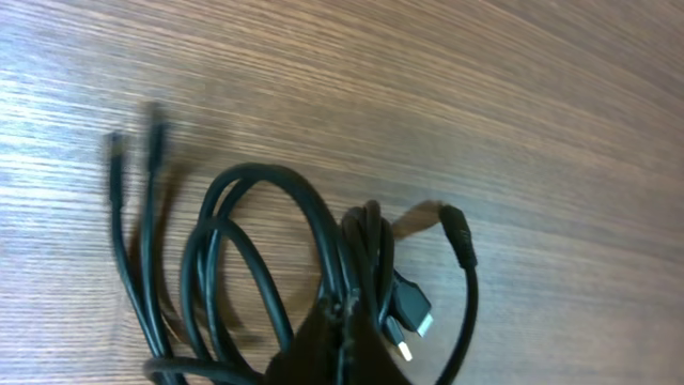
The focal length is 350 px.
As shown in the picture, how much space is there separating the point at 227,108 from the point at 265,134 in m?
0.022

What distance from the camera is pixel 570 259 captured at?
0.251 m

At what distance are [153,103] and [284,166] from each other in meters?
0.068

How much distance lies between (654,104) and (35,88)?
1.305 feet

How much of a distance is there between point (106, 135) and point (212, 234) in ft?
0.213

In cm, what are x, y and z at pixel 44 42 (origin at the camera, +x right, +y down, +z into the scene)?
(-12.7, -6.5, 14.7)

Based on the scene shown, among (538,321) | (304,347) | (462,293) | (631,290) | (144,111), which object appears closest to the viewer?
(304,347)

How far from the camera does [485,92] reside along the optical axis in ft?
0.720

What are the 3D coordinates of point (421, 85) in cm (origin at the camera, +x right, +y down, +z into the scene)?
(4.7, -6.4, 20.4)

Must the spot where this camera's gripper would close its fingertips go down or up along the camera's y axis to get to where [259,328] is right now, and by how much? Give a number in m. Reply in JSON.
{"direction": "down", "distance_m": 0.038}

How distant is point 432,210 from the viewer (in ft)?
0.694

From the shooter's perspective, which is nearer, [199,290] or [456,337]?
[199,290]

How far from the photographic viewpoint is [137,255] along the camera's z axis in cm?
16.2

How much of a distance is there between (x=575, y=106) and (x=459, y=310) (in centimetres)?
16.6

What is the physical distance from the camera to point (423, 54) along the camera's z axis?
0.669 ft

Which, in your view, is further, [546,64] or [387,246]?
[546,64]

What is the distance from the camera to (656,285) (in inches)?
11.19

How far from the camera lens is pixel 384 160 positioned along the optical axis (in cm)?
20.0

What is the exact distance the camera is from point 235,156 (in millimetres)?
174

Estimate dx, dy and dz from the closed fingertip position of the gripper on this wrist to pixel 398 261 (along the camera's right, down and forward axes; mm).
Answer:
(34, 7, 111)

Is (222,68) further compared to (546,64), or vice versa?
(546,64)

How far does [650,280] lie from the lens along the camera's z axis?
281mm

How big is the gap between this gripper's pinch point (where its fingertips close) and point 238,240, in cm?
7.7

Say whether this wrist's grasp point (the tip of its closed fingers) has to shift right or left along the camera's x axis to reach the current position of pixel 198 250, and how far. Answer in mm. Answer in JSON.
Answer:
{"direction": "left", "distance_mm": 68}

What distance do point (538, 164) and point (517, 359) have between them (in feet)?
0.449

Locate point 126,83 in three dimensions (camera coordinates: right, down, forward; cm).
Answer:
(-9.9, -5.0, 15.7)

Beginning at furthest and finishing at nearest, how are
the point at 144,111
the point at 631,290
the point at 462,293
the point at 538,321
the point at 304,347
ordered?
the point at 631,290 → the point at 538,321 → the point at 462,293 → the point at 144,111 → the point at 304,347
